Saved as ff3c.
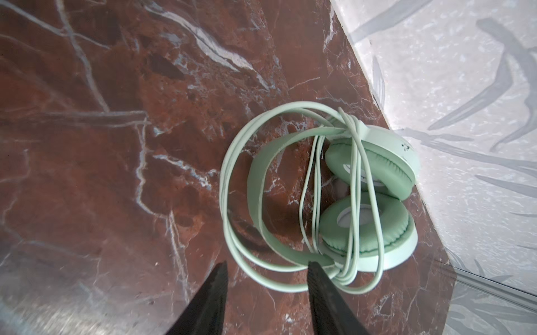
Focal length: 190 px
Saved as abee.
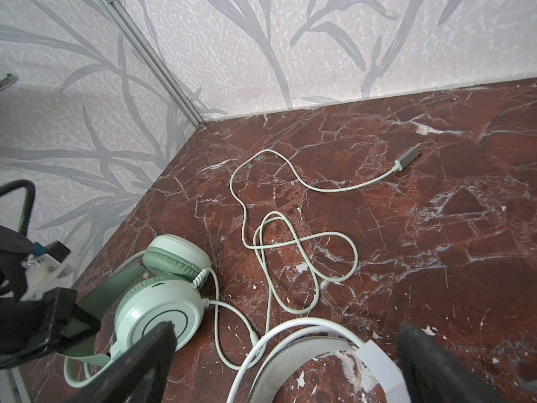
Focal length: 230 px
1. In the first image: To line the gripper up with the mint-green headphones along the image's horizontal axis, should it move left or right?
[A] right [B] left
A
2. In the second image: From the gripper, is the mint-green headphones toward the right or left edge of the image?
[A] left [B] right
A
